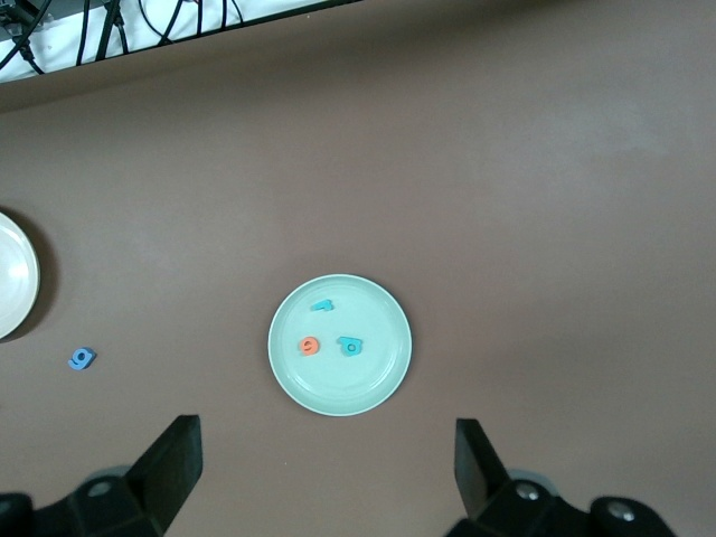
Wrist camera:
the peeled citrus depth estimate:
can't see any peeled citrus
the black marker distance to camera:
no black marker visible
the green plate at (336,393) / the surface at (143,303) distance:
30.6 cm
